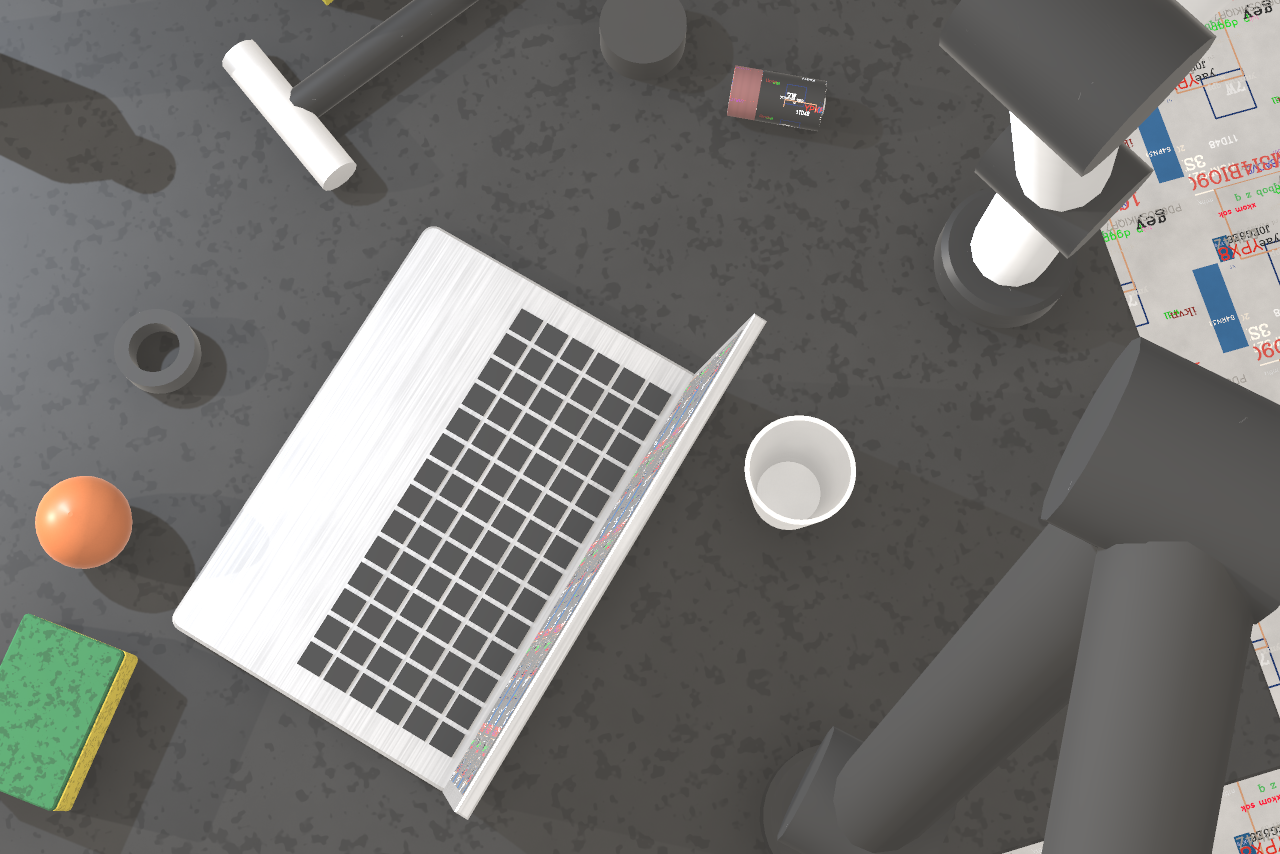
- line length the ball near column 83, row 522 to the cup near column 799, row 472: 44 cm.
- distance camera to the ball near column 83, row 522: 106 cm.
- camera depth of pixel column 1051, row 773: 109 cm.
